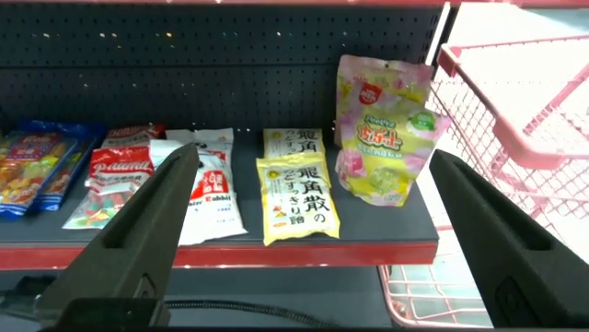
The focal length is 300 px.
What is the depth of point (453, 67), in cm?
51.4
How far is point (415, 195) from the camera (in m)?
0.573
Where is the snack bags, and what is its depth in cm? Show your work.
Pixel: (294, 188)
Opposite edges: (263, 201), (328, 194)
Size in pixels = √((328 − 263)² + (201 − 194)²) = 65 px
Real size ≈ 11.7 cm
Depth = focal length × real size ÷ size in pixels = 300 × 11.7 ÷ 65 = 54.0 cm
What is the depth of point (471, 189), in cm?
10.2
